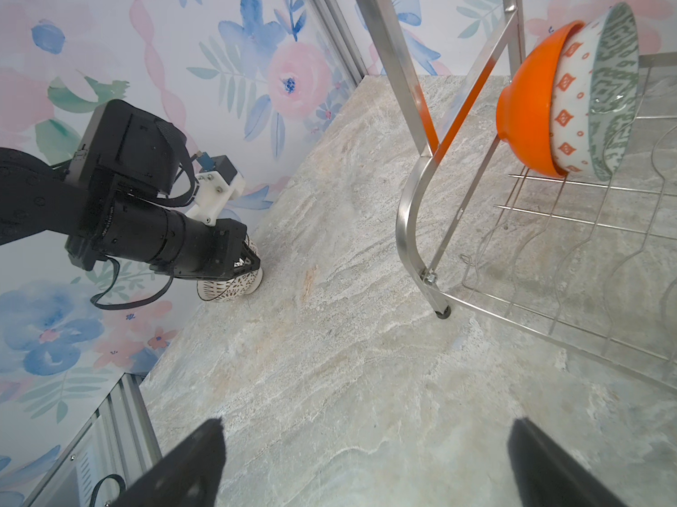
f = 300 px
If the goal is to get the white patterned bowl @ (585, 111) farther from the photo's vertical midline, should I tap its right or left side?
left
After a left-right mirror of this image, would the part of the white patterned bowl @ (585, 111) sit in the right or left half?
left
